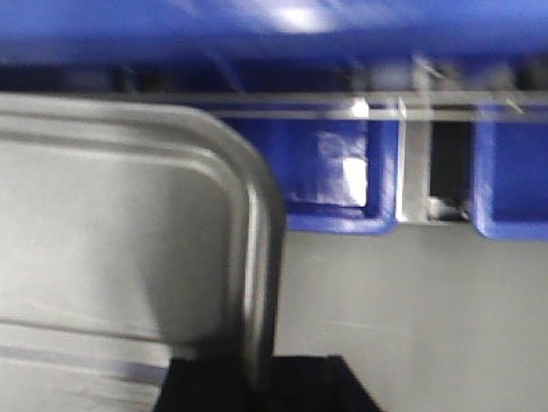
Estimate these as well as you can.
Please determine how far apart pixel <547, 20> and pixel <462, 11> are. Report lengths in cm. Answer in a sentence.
My estimate is 1.4 cm.
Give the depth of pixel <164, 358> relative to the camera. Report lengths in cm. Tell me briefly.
12.1 cm, roughly.
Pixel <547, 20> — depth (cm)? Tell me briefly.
About 11.1 cm from the camera.
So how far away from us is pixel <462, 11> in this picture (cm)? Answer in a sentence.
It's 10.9 cm away.
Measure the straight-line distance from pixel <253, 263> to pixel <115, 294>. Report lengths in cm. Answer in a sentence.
They're about 2.7 cm apart.
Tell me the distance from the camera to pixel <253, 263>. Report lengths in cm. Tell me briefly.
Roughly 11.8 cm.
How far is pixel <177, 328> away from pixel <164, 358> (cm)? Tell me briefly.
About 0.7 cm apart.
